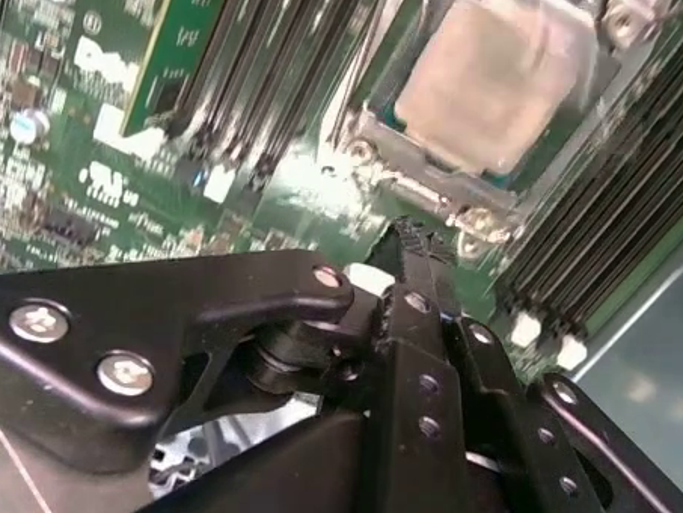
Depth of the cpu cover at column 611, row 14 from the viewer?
around 0.168 m
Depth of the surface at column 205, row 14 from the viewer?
around 0.167 m
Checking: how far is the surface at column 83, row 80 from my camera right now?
around 0.193 m
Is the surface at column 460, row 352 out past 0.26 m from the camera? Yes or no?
no
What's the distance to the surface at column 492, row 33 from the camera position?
around 0.171 m
